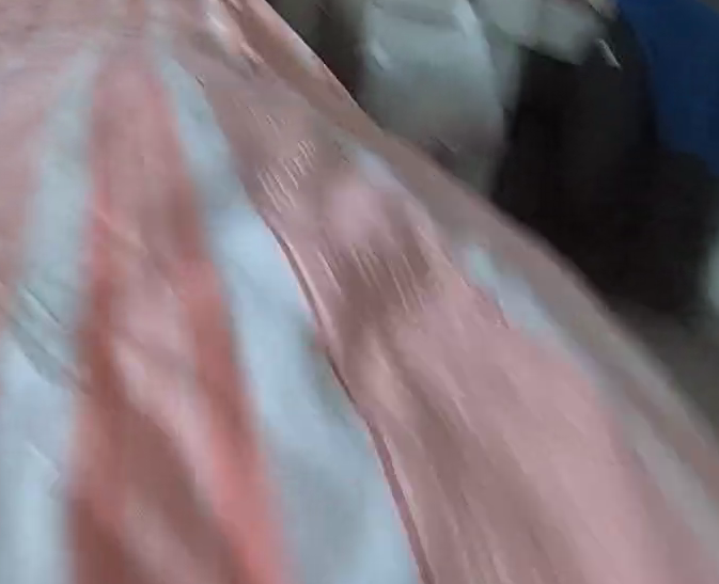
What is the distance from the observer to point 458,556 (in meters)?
0.145

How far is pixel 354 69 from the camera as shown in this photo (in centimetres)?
159.0

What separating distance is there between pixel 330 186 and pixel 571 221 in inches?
60.10

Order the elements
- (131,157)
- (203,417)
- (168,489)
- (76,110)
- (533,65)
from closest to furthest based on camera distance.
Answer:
(168,489) → (203,417) → (131,157) → (76,110) → (533,65)

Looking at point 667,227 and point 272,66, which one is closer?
point 272,66

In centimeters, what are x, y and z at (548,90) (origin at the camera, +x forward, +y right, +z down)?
(166.0, 51.6, -55.3)

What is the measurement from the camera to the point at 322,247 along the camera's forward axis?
279 mm

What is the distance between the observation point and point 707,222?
1.725 meters

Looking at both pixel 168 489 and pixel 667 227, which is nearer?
pixel 168 489

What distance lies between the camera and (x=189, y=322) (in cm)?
21.0

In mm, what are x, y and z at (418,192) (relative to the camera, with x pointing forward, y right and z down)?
(388, 36, -59)

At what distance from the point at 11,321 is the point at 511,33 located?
63.81 inches

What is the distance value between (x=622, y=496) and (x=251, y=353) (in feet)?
0.389

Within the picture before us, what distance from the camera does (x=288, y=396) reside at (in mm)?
185

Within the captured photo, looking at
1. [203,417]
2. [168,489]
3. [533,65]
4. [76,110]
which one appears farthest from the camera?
[533,65]

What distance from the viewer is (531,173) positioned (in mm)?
1745

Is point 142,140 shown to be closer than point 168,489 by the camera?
No

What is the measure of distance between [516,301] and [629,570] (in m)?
0.140

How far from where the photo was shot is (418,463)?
171 millimetres

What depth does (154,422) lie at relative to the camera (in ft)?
0.541

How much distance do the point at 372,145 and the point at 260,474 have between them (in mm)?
367

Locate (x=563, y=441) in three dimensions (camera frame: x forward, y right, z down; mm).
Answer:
(192, 63, 41)

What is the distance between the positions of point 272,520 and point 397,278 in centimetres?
14.0
